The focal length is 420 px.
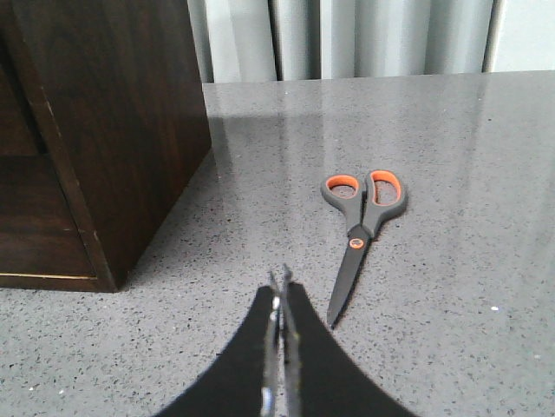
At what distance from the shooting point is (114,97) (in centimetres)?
29.8

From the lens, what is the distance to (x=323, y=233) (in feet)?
1.179

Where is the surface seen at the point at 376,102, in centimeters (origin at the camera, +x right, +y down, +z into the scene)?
(13.8, -13.9, 61.0)

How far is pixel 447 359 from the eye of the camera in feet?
0.815

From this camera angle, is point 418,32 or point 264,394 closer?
point 264,394

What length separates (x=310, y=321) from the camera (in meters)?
0.091

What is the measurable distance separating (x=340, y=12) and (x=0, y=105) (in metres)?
0.531

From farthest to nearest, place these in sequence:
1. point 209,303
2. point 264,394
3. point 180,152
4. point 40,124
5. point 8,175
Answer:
point 180,152
point 209,303
point 8,175
point 40,124
point 264,394

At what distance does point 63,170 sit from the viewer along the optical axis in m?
0.254

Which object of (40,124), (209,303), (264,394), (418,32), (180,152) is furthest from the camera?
(418,32)

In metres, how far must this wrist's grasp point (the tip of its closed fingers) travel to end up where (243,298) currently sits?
0.189

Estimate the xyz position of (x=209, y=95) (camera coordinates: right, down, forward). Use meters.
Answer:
(-0.115, -0.168, 0.686)

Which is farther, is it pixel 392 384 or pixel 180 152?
pixel 180 152

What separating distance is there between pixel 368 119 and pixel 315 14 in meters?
0.218

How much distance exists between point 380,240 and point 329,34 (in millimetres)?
425

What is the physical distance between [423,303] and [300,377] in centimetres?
23.5

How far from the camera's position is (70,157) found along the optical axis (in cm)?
25.1

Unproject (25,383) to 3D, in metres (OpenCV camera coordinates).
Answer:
(-0.152, 0.109, 0.255)

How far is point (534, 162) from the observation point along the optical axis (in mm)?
433

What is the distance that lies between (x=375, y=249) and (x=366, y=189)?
82 mm

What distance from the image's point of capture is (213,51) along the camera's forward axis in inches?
27.49

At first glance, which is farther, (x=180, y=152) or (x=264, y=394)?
(x=180, y=152)

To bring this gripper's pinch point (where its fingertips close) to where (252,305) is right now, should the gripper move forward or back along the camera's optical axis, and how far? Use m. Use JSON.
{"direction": "back", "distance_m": 0.018}

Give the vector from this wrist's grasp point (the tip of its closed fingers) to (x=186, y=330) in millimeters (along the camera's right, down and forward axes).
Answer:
(-63, 54, 162)

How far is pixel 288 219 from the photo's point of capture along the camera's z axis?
37.9cm

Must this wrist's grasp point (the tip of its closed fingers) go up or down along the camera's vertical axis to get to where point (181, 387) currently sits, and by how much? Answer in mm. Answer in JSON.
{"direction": "down", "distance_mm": 75}

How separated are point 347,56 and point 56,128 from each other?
1.787ft
